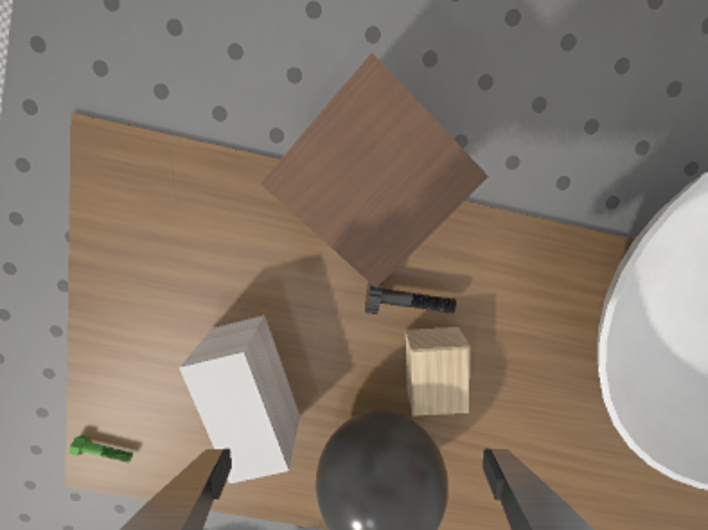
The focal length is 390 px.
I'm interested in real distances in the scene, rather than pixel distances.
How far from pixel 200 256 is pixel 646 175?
0.740ft

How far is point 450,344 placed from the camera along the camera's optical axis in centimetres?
19.2

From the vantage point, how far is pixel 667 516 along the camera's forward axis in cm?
24.7

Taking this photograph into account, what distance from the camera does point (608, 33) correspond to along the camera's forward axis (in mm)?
175

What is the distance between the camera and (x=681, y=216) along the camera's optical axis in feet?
0.606

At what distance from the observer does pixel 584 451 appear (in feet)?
0.765

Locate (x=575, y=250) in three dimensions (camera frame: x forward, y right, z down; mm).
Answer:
(200, 113, -7)

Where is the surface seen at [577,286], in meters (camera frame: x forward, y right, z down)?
(0.205, 0.117, 0.011)

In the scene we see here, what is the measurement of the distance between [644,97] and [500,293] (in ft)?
0.368

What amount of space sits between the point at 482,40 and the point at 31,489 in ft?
1.182

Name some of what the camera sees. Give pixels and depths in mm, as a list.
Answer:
- ball (381, 485): 168 mm
- bolt (405, 300): 193 mm
- block (437, 371): 192 mm
- bowl (694, 338): 209 mm

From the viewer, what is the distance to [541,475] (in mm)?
238

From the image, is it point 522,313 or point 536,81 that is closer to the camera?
point 536,81

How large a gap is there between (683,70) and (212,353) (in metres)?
0.251

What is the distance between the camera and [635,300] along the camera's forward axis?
202 millimetres

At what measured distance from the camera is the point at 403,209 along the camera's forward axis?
138mm
